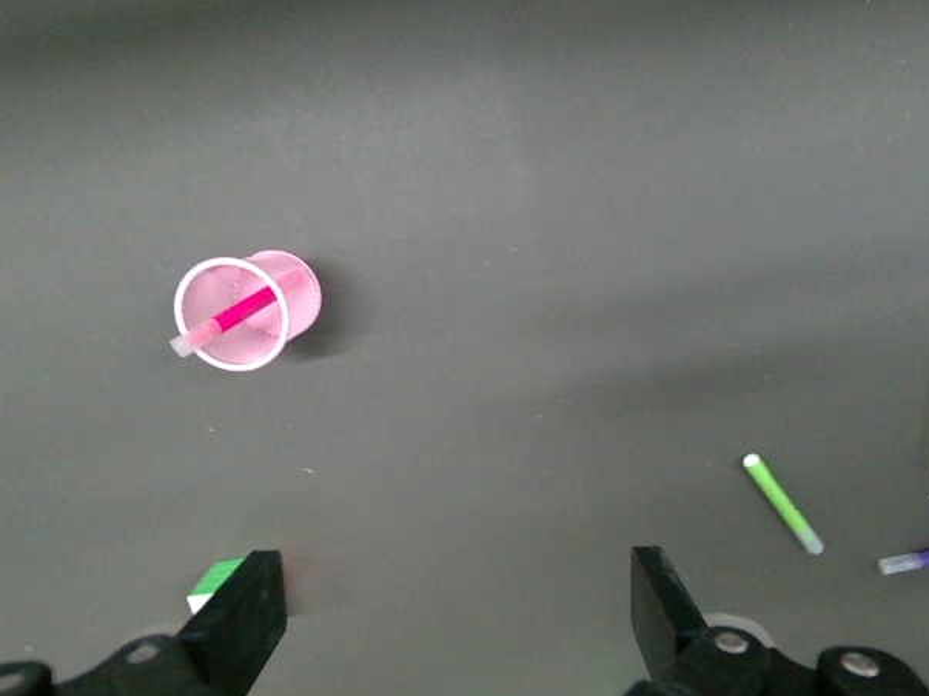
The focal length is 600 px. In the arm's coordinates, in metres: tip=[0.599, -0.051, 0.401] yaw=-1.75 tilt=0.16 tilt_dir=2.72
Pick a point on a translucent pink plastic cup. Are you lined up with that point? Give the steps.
Translucent pink plastic cup: pixel (221, 285)
Going straight down, the gripper lands at: (503, 324)
Offset right in the image ≈ -0.234 m
Offset up in the image ≈ 0.047 m
Image right, in the arm's axes = (cos(yaw), sin(yaw)) = (cos(-1.75), sin(-1.75)) = (-0.178, -0.984)
Image up, in the arm's axes = (-sin(yaw), cos(yaw)) = (0.984, -0.178)
Move = offset right × image right + offset up × image up = -0.234 × (-0.178, -0.984) + 0.047 × (0.984, -0.178) = (0.088, 0.222) m
Goal = tip + move = (0.599, -0.051) + (0.088, 0.222) = (0.687, 0.171) m
Distance to move = √(0.088² + 0.222²) = 0.239 m
Lined up (within 0.02 m)? 0.239 ≥ 0.02, so no
